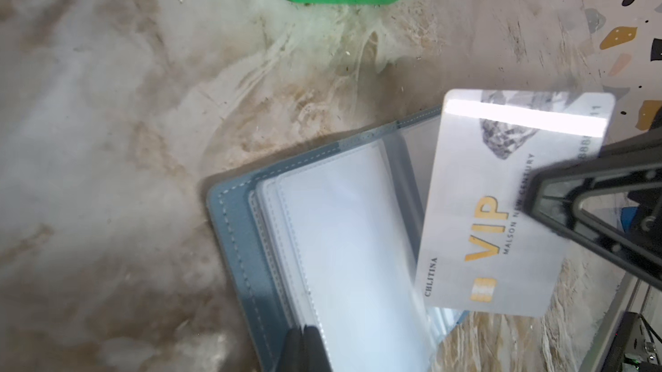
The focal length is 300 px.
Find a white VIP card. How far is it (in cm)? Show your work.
Pixel: (491, 257)
Opposite edges: (494, 312), (530, 91)
Size in pixels = sqrt((530 - 494)**2 + (312 - 91)**2) = 224 px
Real size ~ 8.4 cm
Distance = focal length * real size / size in pixels = 300 * 8.4 / 224 = 11.2 cm
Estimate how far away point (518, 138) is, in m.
0.10
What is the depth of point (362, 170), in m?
0.12
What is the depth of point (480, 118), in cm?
10.4
